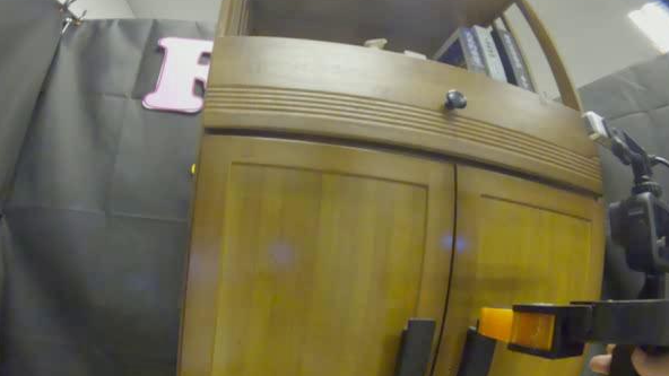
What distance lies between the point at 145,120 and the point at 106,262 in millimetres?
513

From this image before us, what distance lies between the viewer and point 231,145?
35.0 centimetres

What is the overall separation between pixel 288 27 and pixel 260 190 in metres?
0.784

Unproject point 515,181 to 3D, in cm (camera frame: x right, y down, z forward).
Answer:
(22.2, -2.2, 40.3)

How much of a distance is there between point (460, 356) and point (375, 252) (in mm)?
164

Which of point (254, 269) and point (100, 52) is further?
point (100, 52)

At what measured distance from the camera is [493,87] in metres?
0.436

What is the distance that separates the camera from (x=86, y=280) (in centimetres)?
77.4

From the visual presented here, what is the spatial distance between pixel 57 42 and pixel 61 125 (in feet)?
1.443

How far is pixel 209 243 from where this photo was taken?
328 mm

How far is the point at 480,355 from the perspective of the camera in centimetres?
31.8

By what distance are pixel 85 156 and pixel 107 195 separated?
0.166 meters

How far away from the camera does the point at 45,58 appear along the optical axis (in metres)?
0.882

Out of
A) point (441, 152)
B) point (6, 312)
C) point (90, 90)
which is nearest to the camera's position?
point (441, 152)

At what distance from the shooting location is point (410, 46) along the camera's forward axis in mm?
938

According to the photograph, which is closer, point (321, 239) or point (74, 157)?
point (321, 239)

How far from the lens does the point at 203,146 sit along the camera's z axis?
34.5 centimetres

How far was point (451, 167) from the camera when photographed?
390mm

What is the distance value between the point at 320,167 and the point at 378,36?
0.748 metres

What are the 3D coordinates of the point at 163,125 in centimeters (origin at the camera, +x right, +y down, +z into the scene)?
(-50.3, -23.9, 101.3)

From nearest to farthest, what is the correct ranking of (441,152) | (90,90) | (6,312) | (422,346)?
(422,346) → (441,152) → (6,312) → (90,90)

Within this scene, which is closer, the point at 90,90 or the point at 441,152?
the point at 441,152

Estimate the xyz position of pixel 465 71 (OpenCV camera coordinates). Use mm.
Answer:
(180, -179, 436)
